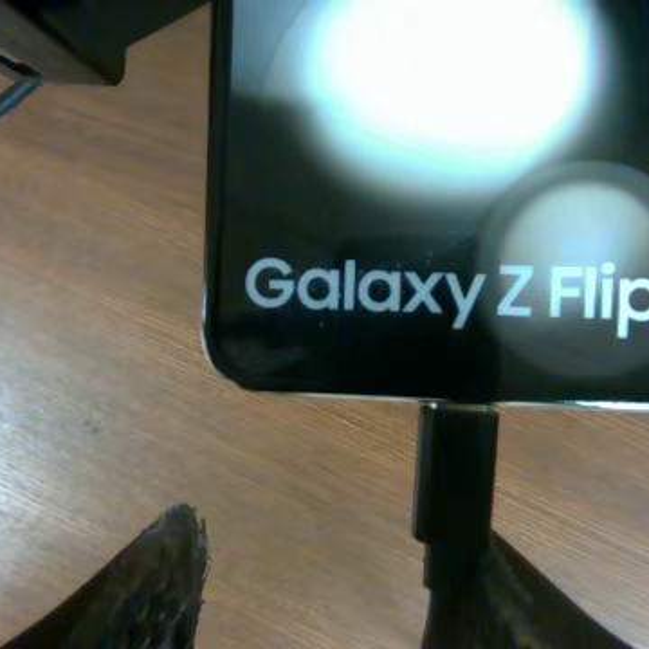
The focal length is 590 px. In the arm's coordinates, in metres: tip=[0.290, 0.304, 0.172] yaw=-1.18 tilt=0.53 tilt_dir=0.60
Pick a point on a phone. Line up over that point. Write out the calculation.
Phone: pixel (482, 164)
Spot straight below the gripper: (374, 432)
Offset right in the picture ≈ 0.022 m
Offset up in the picture ≈ 0.055 m
Picture right, in the arm's axes = (cos(yaw), sin(yaw)) = (cos(-1.18), sin(-1.18)) = (0.381, -0.925)
Picture up, in the arm's axes = (-sin(yaw), cos(yaw)) = (0.925, 0.381)
Move = offset right · picture right + offset up · picture up = 0.022 · (0.381, -0.925) + 0.055 · (0.925, 0.381) = (0.059, 0.001) m
New position = tip + move = (0.290, 0.304) + (0.059, 0.001) = (0.349, 0.305) m
Length of the move = √(0.059² + 0.001²) = 0.059 m
Lined up to begin with (within 0.02 m)? 0.059 ≥ 0.02, so no
